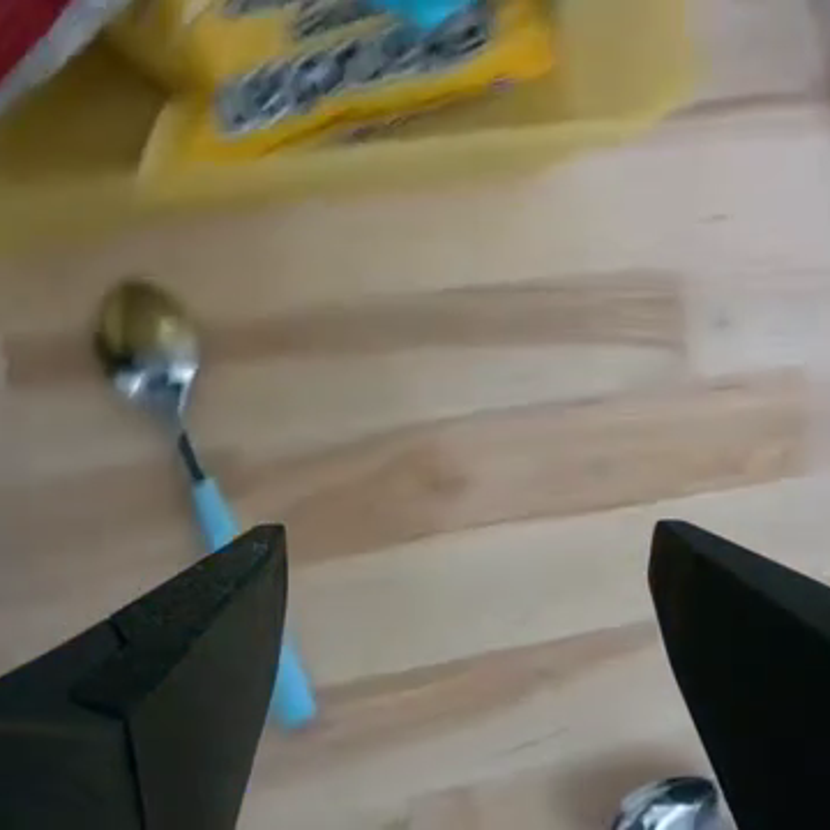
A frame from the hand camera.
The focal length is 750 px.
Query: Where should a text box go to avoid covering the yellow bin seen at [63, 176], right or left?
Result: Right
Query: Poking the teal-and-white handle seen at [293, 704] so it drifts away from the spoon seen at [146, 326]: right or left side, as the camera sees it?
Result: Left
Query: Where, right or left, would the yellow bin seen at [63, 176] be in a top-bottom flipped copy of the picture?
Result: Left
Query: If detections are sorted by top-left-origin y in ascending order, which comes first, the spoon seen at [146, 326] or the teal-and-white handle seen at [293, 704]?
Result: The spoon
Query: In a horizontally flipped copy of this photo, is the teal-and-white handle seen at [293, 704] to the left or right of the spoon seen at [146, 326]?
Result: Left
